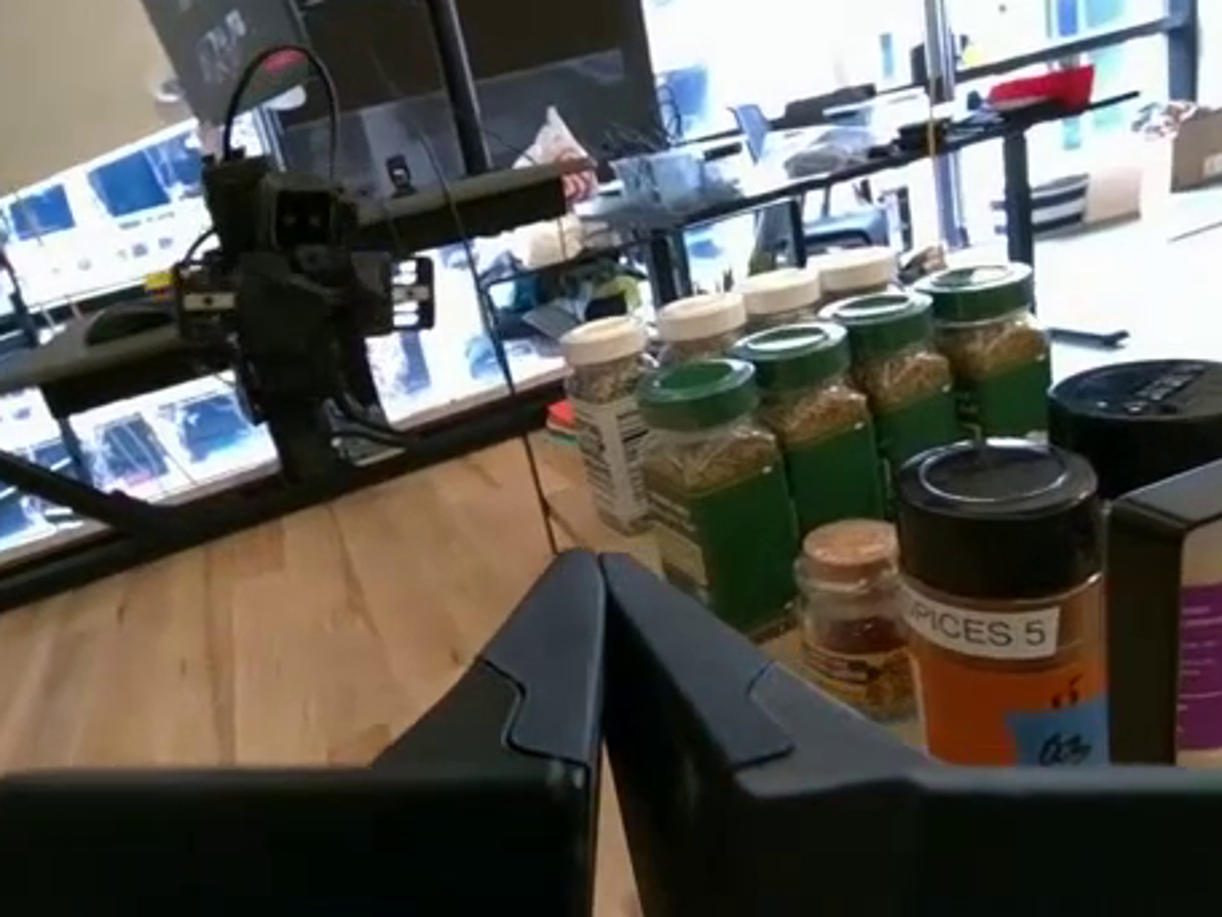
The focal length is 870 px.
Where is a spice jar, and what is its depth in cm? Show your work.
Pixel: (724, 526)
Edge pixels: (652, 515), (786, 488)
Size in the image = sqrt((786 - 652)^2 + (515 - 488)^2) = 137 px
Actual size: about 5.1 cm
Depth = focal length * actual size / size in the image = 870 * 5.1 / 137 = 32.4 cm
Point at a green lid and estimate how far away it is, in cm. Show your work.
Pixel: (695, 395)
Edge pixels: (642, 404), (753, 388)
Size in the image = sqrt((753 - 642)^2 + (404 - 388)^2) = 112 px
Actual size: about 4.0 cm
Depth = focal length * actual size / size in the image = 870 * 4.0 / 112 = 31.1 cm
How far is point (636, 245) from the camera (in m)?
2.816
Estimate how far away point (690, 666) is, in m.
0.073
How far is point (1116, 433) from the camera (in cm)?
20.2
